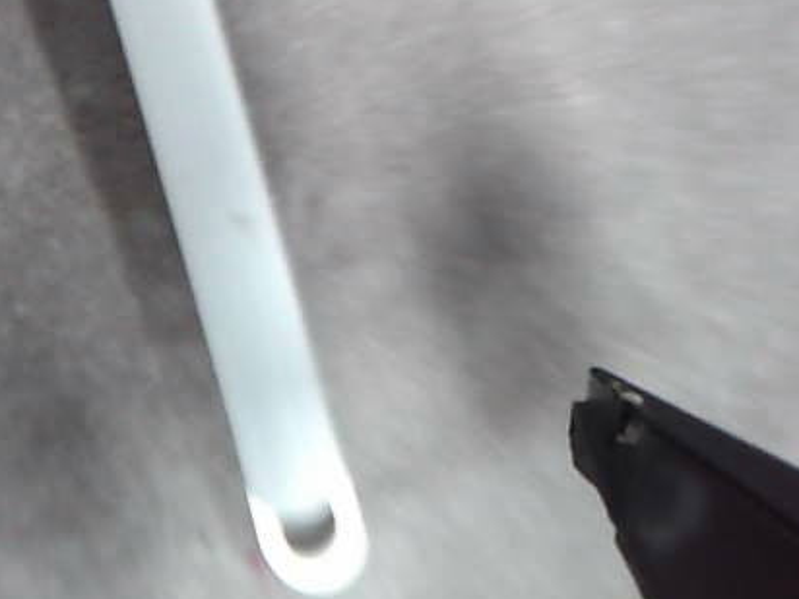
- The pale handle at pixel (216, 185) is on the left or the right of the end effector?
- left
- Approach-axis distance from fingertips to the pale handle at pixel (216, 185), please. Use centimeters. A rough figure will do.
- 5 centimeters
